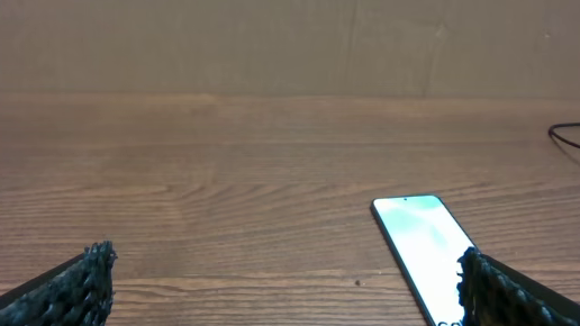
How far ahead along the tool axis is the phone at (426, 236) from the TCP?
Approximately 19.1cm.
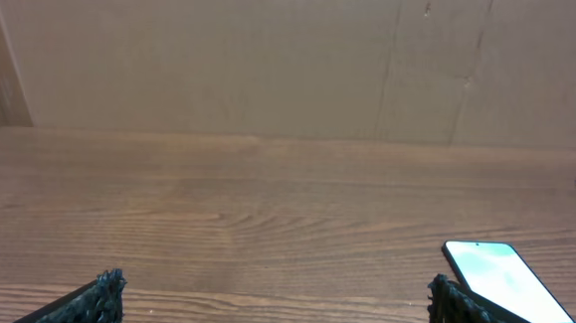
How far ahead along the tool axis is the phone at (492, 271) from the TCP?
Approximately 17.8cm.
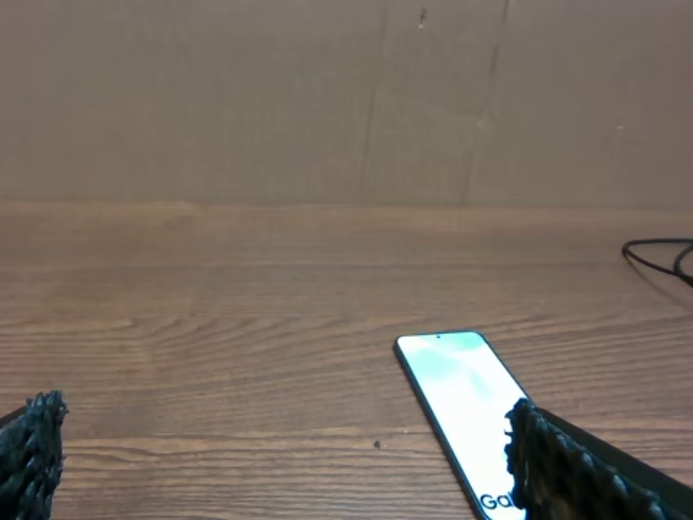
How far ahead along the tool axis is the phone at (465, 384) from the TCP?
Approximately 19.1cm.
